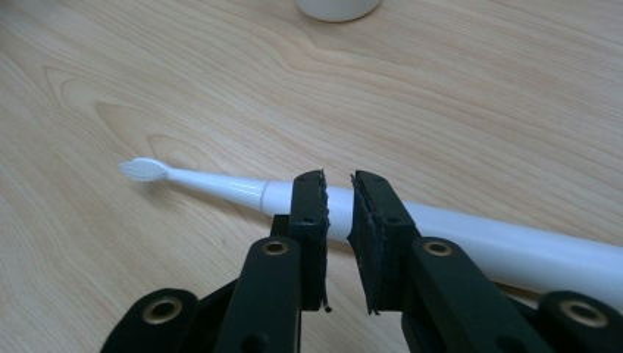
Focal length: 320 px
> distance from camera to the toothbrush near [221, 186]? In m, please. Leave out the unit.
0.160
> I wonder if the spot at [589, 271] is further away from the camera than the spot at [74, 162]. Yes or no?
no
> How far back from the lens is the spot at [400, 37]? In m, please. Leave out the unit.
0.220
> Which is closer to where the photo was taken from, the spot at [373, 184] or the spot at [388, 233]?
spot at [388, 233]
